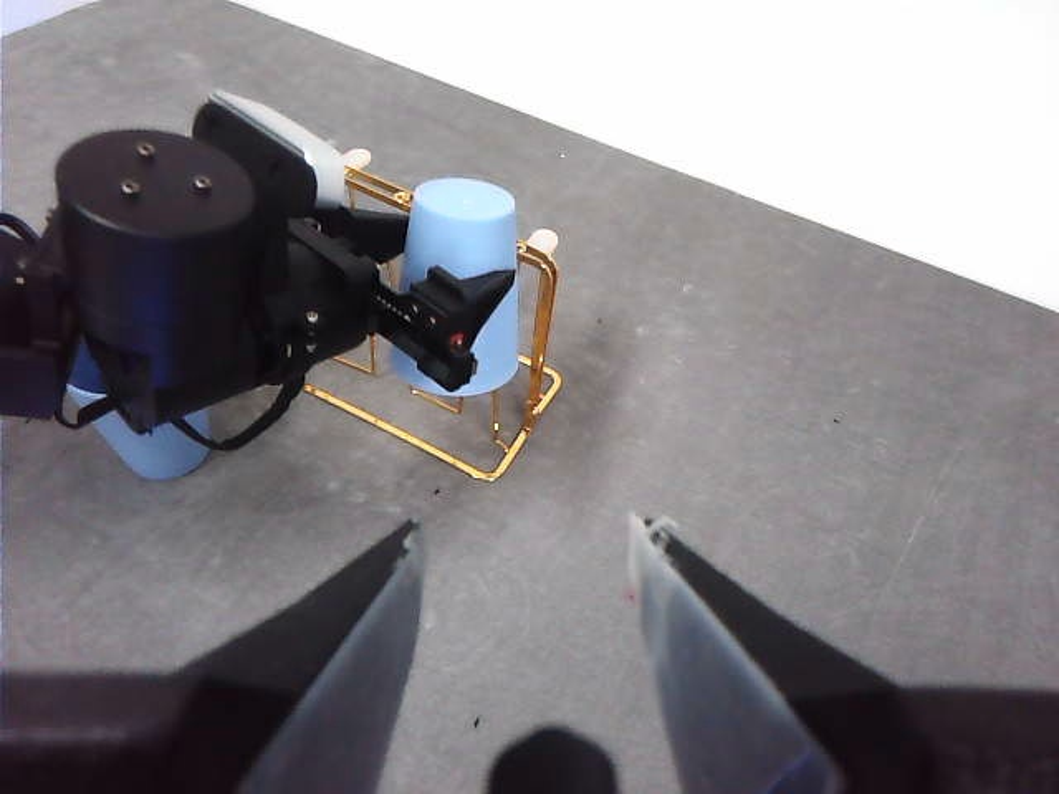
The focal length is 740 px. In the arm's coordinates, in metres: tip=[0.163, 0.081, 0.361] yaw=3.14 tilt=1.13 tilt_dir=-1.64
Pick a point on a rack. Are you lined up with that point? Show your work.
Rack: at (540, 339)
Where the gripper would land if it went straight down: below the image
Offset right in the image ~ 0.036 m
Offset up in the image ~ 0.306 m
Image right, in the arm's axes = (cos(yaw), sin(yaw)) = (cos(3.14), sin(3.14)) = (-1.000, 0.002)
Image up, in the arm's axes = (-sin(yaw), cos(yaw)) = (-0.002, -1.000)
Move = offset right * image right + offset up * image up = 0.036 * (-1.000, 0.002) + 0.306 * (-0.002, -1.000) = (-0.037, -0.306) m
Goal = tip + move = (0.163, 0.081) + (-0.037, -0.306) = (0.126, -0.225) m
Distance to move = sqrt((-0.037)**2 + (-0.306)**2) = 0.308 m
Lined up (within 0.02 m)? 0.308 >= 0.02, so no
